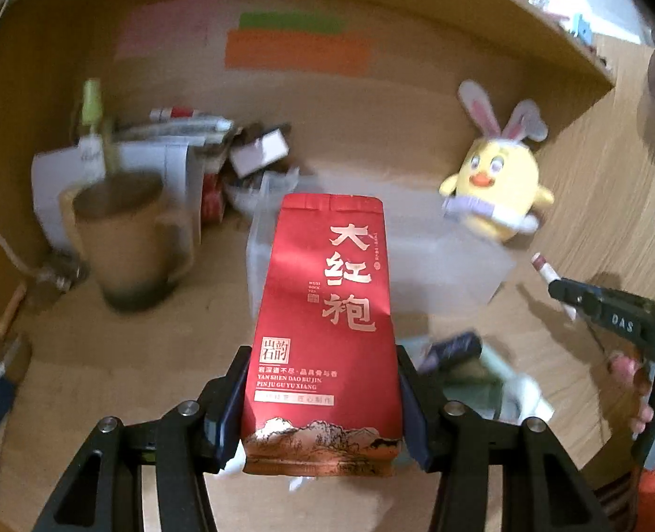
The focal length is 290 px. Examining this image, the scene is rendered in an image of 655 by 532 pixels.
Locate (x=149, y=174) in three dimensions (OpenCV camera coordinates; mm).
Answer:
(-161, -85, 219)

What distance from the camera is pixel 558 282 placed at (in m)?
0.210

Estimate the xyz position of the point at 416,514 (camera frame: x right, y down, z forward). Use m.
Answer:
(0.060, 0.161, 0.130)

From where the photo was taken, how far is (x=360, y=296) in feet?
0.394

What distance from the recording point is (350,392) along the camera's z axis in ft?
0.294

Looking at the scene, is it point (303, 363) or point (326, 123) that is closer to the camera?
point (303, 363)

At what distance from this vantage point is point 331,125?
418mm

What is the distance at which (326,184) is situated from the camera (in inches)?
13.77

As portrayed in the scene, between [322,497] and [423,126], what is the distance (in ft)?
1.706

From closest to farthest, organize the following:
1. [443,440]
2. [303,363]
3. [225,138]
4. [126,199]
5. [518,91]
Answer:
[443,440], [303,363], [126,199], [225,138], [518,91]

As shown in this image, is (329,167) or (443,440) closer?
(443,440)

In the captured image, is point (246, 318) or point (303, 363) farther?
point (246, 318)

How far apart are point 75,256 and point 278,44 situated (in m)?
0.392

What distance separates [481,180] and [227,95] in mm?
409

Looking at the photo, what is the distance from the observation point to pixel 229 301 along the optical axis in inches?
10.60

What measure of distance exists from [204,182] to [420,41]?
0.398 metres

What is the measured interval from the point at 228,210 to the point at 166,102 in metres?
0.201

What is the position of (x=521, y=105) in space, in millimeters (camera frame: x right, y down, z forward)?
(354, -298, 382)

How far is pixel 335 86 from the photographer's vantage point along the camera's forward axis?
38.1cm

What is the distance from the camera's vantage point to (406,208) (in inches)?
15.02

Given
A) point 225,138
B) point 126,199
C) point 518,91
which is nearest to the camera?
point 126,199

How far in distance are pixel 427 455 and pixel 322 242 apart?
10.1 centimetres

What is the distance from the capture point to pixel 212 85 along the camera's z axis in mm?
340
